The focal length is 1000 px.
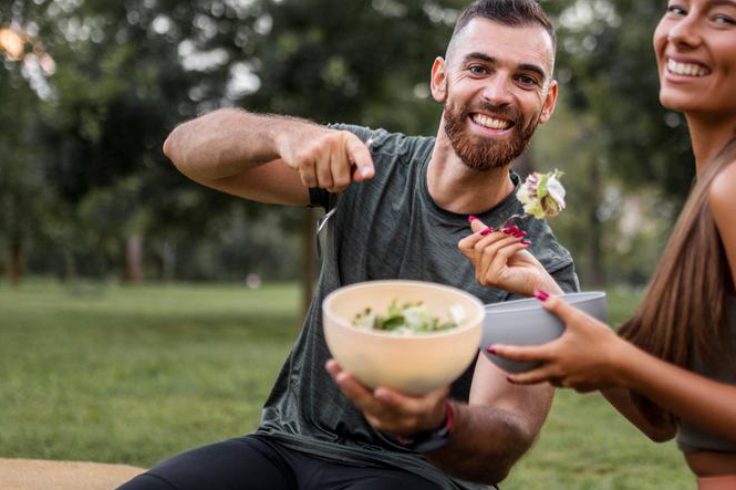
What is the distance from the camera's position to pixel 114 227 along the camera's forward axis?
73.5 ft

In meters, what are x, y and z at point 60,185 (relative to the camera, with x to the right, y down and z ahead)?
(-5.33, -1.05, 17.71)

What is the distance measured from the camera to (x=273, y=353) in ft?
45.0

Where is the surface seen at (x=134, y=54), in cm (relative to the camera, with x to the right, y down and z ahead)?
(-377, -309, 1630)

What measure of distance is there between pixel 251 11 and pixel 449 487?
14141mm

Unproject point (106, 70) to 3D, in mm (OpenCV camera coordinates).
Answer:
(-4186, -2820, 16233)

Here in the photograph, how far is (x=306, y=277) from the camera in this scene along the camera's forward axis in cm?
1653

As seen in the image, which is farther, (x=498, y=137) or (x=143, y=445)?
(x=143, y=445)

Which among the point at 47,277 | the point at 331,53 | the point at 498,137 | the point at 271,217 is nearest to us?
the point at 498,137

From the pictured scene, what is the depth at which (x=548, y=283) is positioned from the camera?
2.23 meters

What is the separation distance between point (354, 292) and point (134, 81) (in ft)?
48.6

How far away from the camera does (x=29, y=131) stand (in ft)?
59.3

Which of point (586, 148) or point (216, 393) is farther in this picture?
point (586, 148)

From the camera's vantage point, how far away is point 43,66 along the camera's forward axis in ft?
98.4

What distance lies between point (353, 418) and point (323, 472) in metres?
0.17

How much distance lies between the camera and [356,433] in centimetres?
277

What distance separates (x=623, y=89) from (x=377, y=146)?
497 inches

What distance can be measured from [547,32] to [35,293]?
34.7 metres

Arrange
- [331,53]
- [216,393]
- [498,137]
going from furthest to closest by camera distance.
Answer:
1. [331,53]
2. [216,393]
3. [498,137]

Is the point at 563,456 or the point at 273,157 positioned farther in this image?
the point at 563,456

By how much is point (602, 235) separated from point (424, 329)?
48.2 m

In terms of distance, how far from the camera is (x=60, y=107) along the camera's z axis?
18.1 metres

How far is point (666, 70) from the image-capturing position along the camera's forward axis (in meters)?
1.99
